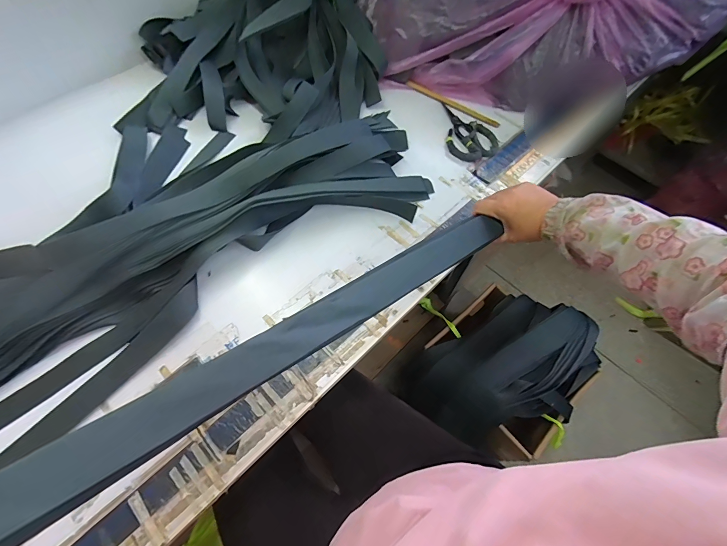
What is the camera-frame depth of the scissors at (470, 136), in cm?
76.4
